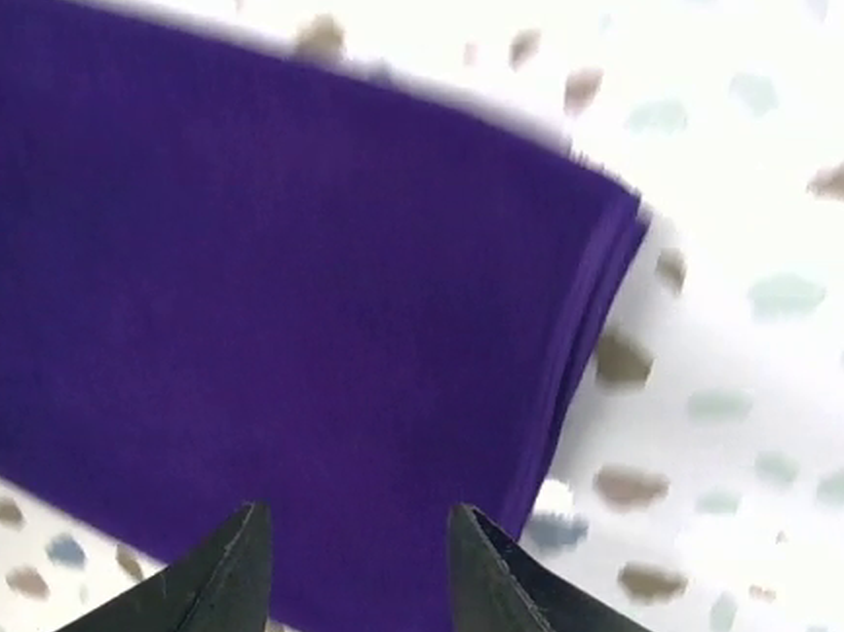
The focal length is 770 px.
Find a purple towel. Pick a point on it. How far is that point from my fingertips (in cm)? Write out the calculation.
Where the fingertips would meet: pixel (357, 524), depth ≈ 14.9 cm
Purple towel: pixel (174, 274), depth ≈ 25.3 cm
Ahead = object depth - fingertip depth = 25.3 - 14.9 = 10.4 cm
Right of the fingertips ≈ -6.1 cm
Down from the fingertips ≈ -7.0 cm
Total distance = √(ahead² + right² + down²) = √(10.4² + (-6.1)² + (-7.0)²) = 13.9 cm
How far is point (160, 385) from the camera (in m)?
0.26
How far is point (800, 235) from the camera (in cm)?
20.2
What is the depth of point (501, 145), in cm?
21.3
